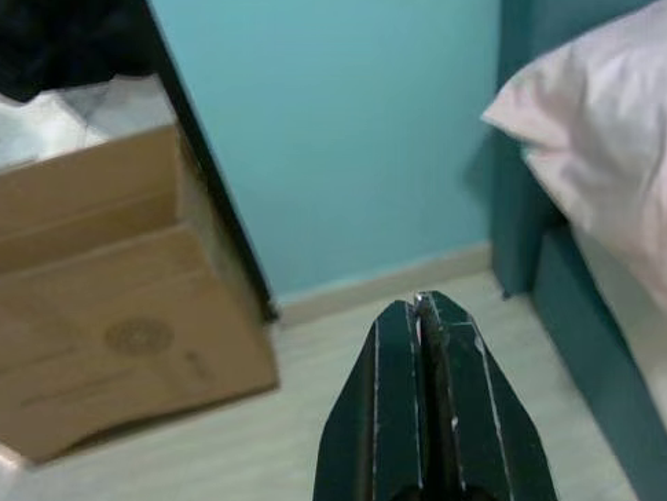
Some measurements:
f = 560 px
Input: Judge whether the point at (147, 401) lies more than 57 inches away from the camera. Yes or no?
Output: no
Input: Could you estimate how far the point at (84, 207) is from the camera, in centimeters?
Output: 85.0
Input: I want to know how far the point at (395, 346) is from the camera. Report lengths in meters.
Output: 0.084
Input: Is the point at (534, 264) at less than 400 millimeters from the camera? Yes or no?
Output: no
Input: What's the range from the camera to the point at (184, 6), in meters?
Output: 0.631
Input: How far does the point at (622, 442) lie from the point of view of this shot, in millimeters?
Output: 749
